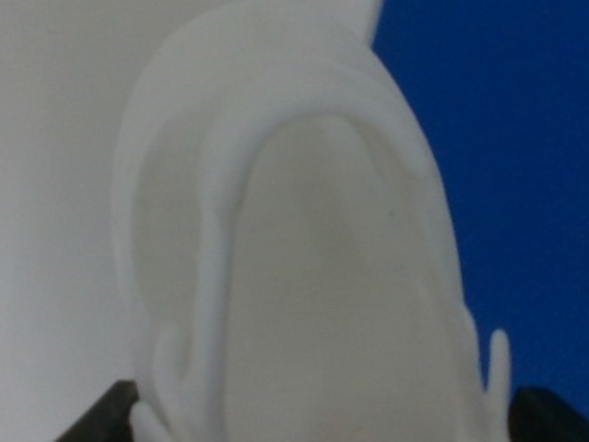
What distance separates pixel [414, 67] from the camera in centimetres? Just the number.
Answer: 16.3
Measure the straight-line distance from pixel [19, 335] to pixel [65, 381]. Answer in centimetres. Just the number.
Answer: 1.5
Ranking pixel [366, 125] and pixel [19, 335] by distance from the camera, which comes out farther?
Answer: pixel [19, 335]
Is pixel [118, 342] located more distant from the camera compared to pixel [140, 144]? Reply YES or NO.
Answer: YES
